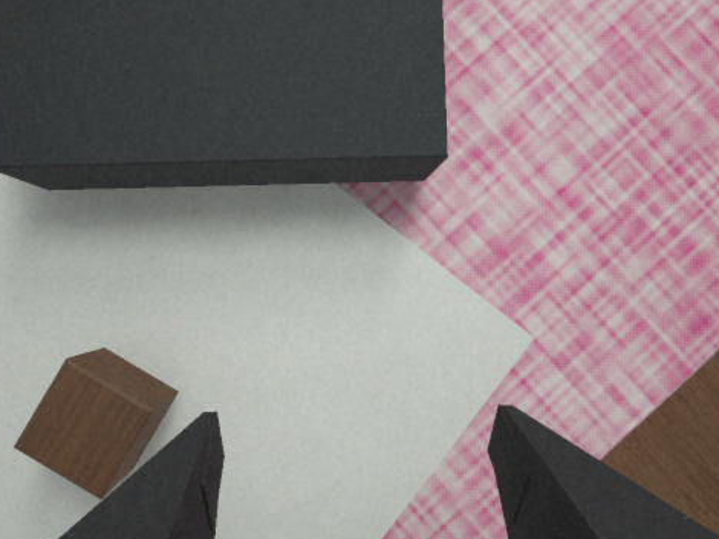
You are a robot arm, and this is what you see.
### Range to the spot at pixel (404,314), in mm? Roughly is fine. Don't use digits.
Two hundred thirty-two millimetres.

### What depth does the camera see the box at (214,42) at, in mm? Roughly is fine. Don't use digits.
One hundred eighty-seven millimetres.

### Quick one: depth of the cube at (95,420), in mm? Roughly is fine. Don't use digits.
One hundred eighty-six millimetres.

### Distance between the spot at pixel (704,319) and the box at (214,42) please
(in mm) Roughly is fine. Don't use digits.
Two hundred thirty-one millimetres.

